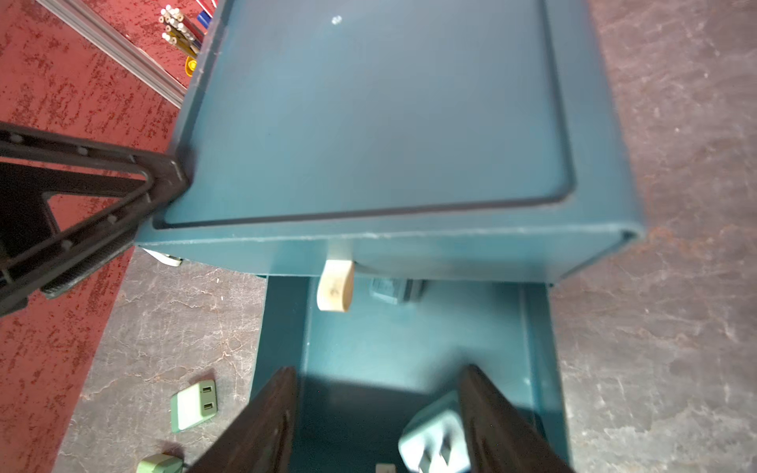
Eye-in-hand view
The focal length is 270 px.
**Question:** Does the TCP fall short of the bottom drawer near x=379, y=358 after 160 millimetres along its heading? Format: JSON
**Answer:** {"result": false}

**Question:** Sideways distance, fingertips to the bottom drawer near x=379, y=358 in mm? Format: JSON Positive means right.
**Answer:** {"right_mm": 4}

